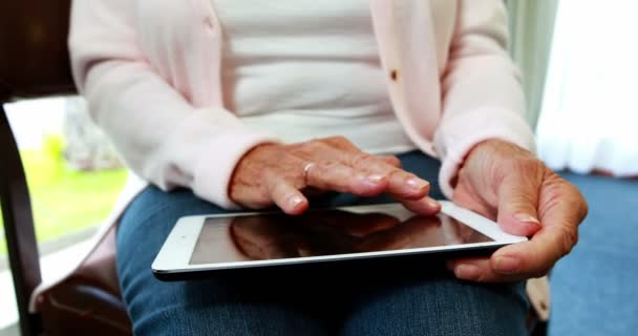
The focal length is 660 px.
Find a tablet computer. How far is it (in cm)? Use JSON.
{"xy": [322, 238], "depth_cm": 35.8}
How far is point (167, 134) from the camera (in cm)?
45.0
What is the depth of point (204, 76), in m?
0.481
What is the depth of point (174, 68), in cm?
49.4
